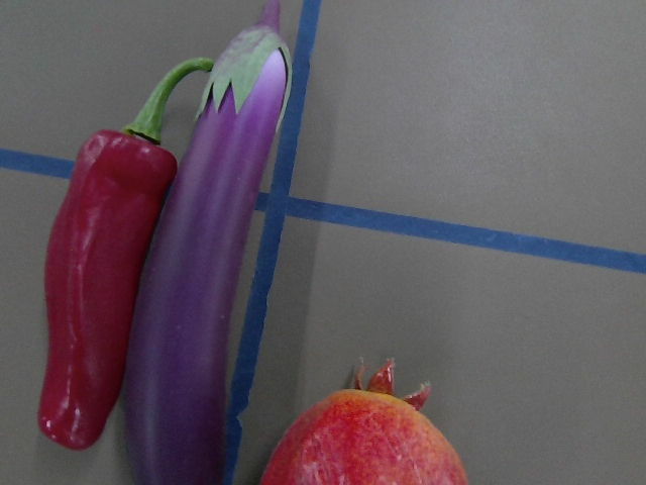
Can you tell me whether the spot at column 413, row 61 or the spot at column 74, row 243 is closer to the camera? Answer in JSON.
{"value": "spot at column 74, row 243"}
The spot at column 353, row 146 is how far from the camera (millimeters)? Answer in JSON.
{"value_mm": 245}
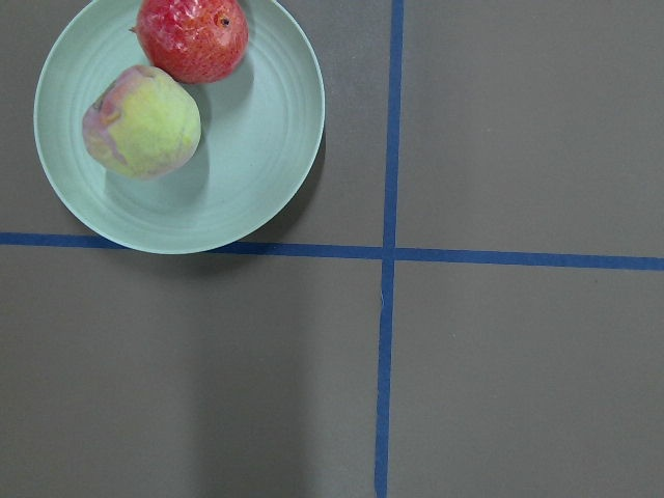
The spot at column 537, row 331 is how far from the camera (millimeters)? Answer in JSON.
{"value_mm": 387}
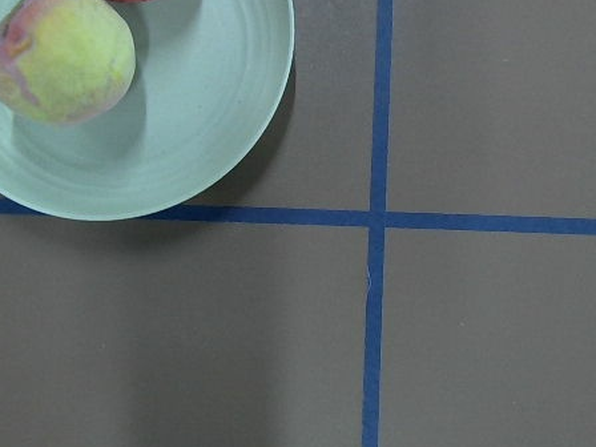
The spot at column 288, row 230 is how far from the camera (millimeters)? Answer in JSON.
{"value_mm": 395}
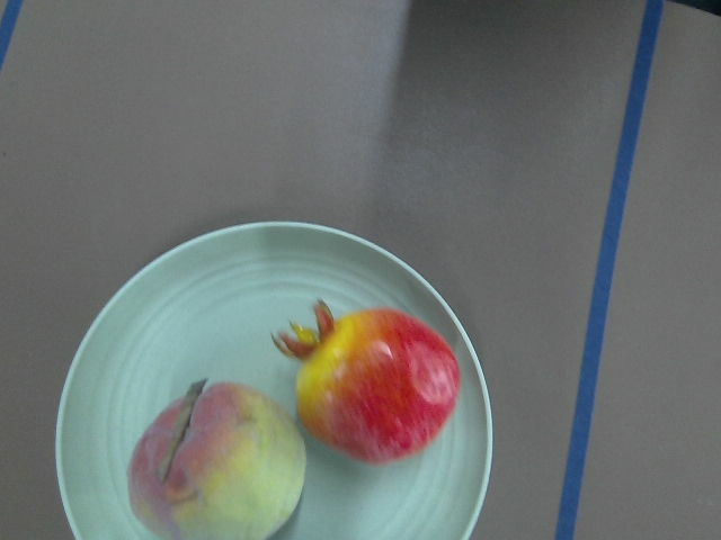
The spot at column 329, row 46 is how far from the camera (millimeters)? Answer in JSON.
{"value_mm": 329}
